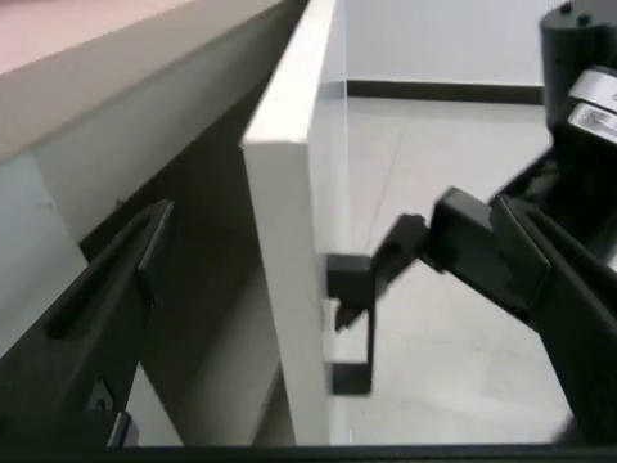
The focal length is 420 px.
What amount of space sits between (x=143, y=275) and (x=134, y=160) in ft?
0.42

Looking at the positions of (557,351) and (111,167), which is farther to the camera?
(111,167)

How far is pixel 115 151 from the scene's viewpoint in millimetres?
192

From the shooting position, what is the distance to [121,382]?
0.09 m

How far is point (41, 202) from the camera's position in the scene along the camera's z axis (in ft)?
0.52

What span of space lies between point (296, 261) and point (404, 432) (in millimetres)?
759

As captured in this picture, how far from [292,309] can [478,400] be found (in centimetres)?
78.7

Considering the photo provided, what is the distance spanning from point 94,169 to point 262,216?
0.10 meters

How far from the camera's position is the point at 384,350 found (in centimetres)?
90.4

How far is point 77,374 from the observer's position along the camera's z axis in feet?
0.23

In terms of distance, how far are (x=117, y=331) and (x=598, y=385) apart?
0.322ft

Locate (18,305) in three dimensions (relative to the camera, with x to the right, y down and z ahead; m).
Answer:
(-0.106, 0.027, 0.153)

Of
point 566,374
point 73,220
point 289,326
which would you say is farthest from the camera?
point 73,220

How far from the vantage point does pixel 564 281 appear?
0.310 ft

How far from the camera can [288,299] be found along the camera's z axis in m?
0.15

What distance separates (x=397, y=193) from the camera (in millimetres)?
1384

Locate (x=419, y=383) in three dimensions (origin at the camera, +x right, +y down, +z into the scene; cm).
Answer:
(22.1, 30.4, 83.7)

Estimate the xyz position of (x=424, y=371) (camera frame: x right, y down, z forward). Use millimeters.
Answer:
(236, 285, 856)

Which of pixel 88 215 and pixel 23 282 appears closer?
pixel 23 282

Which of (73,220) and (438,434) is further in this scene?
(438,434)

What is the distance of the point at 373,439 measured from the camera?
0.77 m

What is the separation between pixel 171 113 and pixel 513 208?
0.18 meters

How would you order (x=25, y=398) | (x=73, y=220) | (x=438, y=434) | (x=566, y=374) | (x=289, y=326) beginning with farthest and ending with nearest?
(x=438, y=434), (x=73, y=220), (x=289, y=326), (x=566, y=374), (x=25, y=398)
